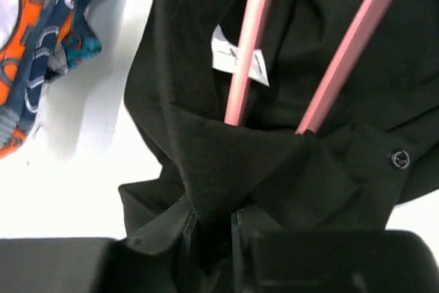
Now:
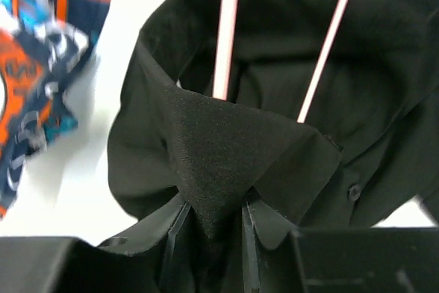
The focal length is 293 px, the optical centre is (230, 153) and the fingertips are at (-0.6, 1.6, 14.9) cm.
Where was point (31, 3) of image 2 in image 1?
out of view
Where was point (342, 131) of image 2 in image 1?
[417, 76]
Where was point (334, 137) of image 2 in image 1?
[403, 86]
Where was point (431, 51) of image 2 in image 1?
out of view
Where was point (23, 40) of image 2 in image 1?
out of view
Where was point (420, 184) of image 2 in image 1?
out of view
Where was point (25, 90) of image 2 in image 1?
out of view
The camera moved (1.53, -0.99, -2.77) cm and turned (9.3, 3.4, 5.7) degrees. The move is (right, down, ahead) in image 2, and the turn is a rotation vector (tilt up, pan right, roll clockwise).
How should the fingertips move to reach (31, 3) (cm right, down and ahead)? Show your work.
In image 1: out of view, so can't triangulate
Depth by eye ≈ 17.9 cm
Right of the camera ≈ -12.3 cm
Down from the camera ≈ -9.3 cm
From the fingertips = (right, down, depth) - fingertips = (-12.3, -9.3, 17.9) - (-0.6, 1.6, 14.9) = (-11.7, -10.9, 3.0) cm
Between the fingers? no
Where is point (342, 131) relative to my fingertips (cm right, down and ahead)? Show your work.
In image 1: (417, 76)
Lens distortion: small
Without the rotation = (417, 76) rotated by (-9.3, -3.4, -5.7) degrees = (382, 111)
Parallax in x = 382 - 342 = 40 px
Pixels from centre = 382 - 230 = 152 px
Depth = (focal length * move right - pixels from centre * move ahead) / parallax = (293 * 1.53 - 152 * (-2.77)) / 40 = (448.29 - (-421.04)) / 40 = 869.33 / 40 = 21.7 cm
Right of the camera = (x - centre x) * depth / focal length = (342 - 230) * 21.7 / 293 = 8.3 cm
Down from the camera = (y - centre y) * depth / focal length = (131 - 153) * 21.7 / 293 = -1.6 cm
From the fingertips = (right, down, depth) - fingertips = (8.3, -1.6, 21.7) - (-0.6, 1.6, 14.9) = (8.9, -3.2, 6.8) cm
Between the fingers? no
